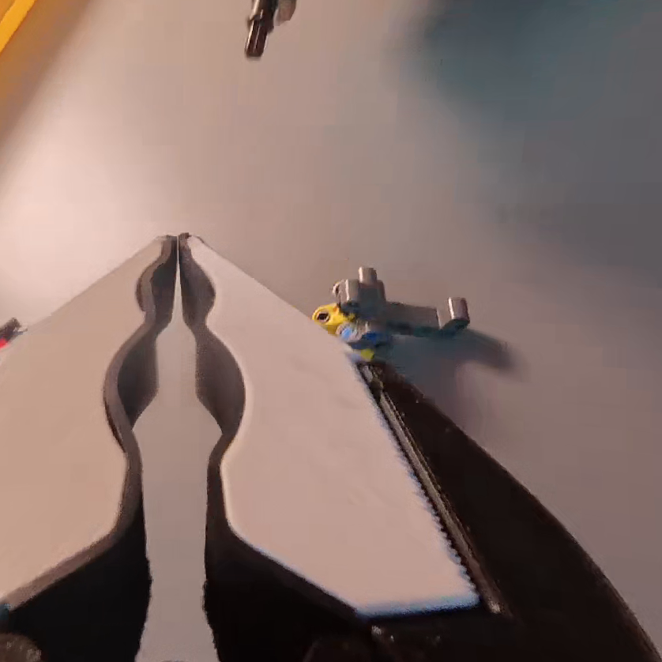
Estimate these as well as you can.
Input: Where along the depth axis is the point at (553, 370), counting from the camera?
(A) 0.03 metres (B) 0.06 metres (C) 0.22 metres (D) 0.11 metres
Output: C
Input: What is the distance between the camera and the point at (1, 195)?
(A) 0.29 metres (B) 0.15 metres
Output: A
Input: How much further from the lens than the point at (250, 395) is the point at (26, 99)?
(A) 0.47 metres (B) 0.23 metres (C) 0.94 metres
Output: B
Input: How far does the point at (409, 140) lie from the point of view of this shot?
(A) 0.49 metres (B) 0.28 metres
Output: B
